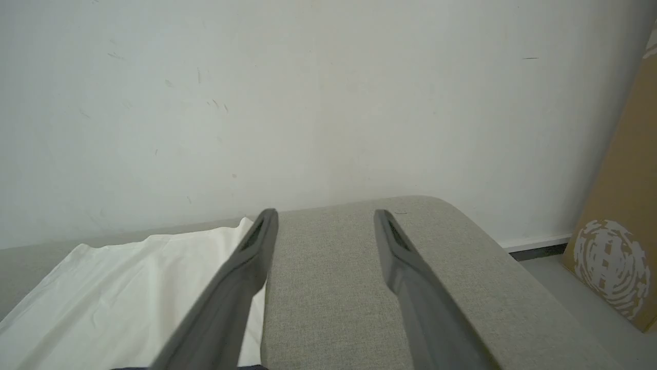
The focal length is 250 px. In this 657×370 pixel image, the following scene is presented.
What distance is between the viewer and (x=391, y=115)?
54.6 cm

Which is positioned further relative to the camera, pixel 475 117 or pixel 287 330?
pixel 475 117

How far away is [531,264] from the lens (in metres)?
0.732

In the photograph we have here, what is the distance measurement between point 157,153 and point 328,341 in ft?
1.759

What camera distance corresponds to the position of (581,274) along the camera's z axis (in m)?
0.659

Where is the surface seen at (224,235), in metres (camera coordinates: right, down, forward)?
(-0.168, 0.085, 0.420)

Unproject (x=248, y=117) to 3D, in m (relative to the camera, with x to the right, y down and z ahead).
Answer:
(-0.161, -0.139, 0.532)

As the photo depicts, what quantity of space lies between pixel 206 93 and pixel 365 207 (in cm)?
38.8

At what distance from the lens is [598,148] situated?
60.6 centimetres

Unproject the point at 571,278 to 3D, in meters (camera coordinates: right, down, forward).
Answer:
(0.683, 0.264, 0.673)

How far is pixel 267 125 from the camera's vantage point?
1.779ft

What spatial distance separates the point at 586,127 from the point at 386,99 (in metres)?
0.504

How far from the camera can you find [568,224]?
715 mm

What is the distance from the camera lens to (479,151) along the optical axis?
0.595 m

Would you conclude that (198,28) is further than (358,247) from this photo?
Yes

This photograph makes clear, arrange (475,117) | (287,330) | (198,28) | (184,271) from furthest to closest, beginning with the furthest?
(475,117) > (198,28) > (184,271) > (287,330)

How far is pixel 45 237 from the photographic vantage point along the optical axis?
2.112ft

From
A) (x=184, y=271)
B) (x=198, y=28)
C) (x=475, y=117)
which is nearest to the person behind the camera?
(x=184, y=271)

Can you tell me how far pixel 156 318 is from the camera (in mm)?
276

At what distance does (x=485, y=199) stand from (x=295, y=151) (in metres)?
0.507

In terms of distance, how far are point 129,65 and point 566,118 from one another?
0.943 metres

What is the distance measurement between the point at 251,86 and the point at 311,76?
0.122m

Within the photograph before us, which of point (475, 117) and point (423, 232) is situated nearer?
point (423, 232)
